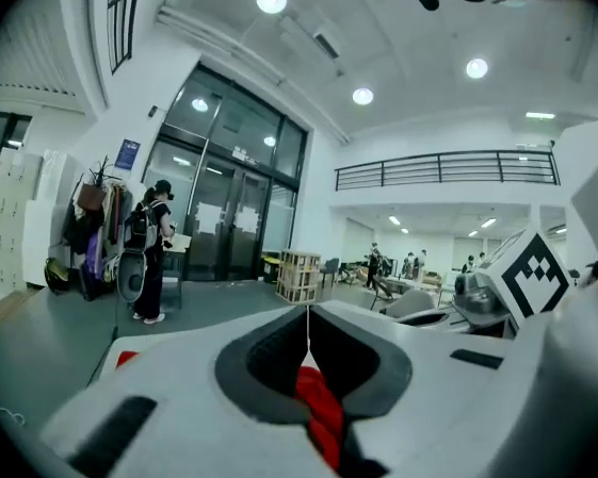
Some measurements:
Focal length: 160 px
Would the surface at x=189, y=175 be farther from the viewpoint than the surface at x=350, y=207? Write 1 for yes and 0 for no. 0
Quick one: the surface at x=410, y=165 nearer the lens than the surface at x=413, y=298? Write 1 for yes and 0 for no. 0
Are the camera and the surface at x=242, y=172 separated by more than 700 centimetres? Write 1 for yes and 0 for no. 0
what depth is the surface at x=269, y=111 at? 348 centimetres.
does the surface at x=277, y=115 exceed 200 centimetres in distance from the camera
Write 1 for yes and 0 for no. 1
